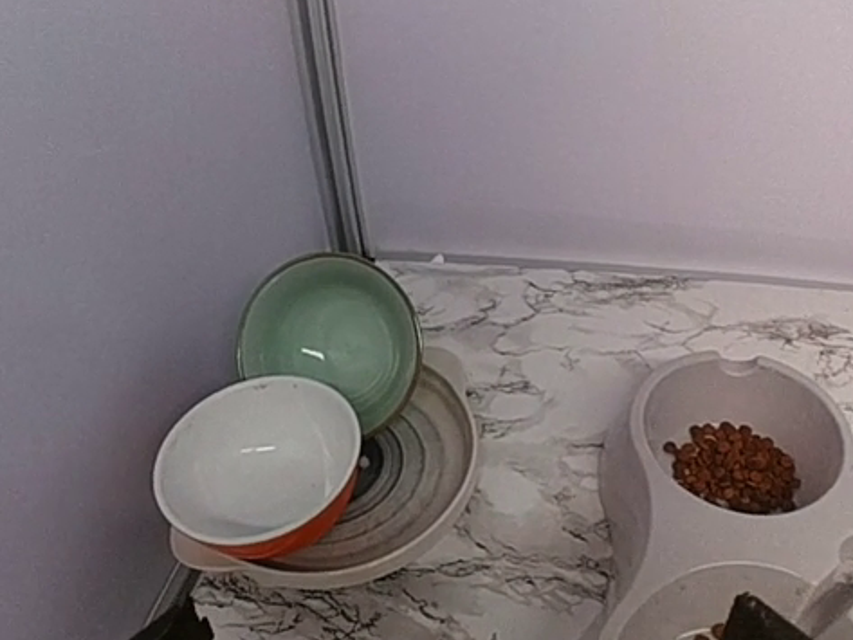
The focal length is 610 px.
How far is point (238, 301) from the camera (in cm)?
44.6
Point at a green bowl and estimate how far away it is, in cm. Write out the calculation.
Position in the image: (329, 320)
Edges: (254, 295), (417, 372)
Size in pixels = √((417 - 254)² + (372 - 295)²) = 180 px
Actual size ≈ 11.5 cm
Distance from the camera = focal length × actual size / size in pixels = 610 × 11.5 / 180 = 39.0 cm
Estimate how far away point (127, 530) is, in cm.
32.1
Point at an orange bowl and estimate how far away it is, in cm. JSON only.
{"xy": [321, 523], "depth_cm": 28.7}
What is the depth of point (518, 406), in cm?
41.5
